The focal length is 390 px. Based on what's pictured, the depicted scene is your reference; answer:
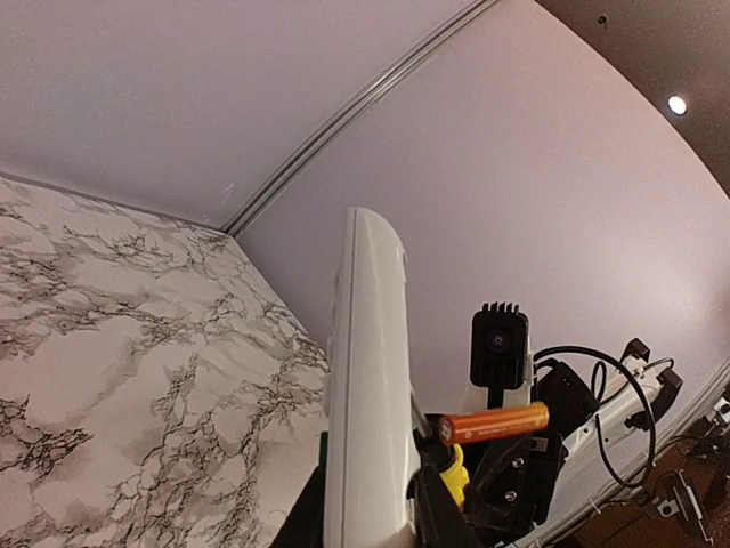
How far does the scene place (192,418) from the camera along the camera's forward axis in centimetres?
33.5

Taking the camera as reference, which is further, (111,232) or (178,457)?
(111,232)

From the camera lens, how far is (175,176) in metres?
0.586

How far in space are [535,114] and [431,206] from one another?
1.045 feet

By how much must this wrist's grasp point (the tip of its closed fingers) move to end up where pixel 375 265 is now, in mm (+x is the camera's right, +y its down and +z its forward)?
(0, -57, 12)

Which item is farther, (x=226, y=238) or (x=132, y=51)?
(x=226, y=238)

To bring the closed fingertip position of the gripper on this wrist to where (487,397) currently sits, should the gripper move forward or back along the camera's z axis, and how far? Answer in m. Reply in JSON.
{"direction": "forward", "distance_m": 0.149}

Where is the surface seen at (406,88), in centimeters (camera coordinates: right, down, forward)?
(7.8, -43.9, 80.2)

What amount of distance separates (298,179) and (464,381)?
566 millimetres

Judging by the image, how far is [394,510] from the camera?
6.5 centimetres

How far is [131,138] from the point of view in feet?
1.493

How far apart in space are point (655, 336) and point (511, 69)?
0.674m

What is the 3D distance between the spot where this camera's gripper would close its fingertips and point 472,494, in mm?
86

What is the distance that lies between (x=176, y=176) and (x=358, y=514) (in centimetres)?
66.2

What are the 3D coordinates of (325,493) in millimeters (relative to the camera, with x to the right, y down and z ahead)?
(-9, 43, 70)

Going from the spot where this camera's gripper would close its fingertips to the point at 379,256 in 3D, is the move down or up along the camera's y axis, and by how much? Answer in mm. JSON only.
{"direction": "up", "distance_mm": 60}

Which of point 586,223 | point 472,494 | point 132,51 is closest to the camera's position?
point 472,494

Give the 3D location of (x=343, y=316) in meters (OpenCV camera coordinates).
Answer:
(-0.007, 0.009, 0.097)

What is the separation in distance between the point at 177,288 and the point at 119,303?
0.417ft

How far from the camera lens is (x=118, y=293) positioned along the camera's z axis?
368 millimetres

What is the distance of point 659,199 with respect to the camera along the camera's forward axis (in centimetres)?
67.7

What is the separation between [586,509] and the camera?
0.666 metres

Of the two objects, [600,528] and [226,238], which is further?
[600,528]

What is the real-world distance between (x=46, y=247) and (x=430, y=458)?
41.7 cm

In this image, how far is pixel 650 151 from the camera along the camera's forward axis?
682mm

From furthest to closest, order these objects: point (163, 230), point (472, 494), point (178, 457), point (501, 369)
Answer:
point (163, 230), point (178, 457), point (501, 369), point (472, 494)

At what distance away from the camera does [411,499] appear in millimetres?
73
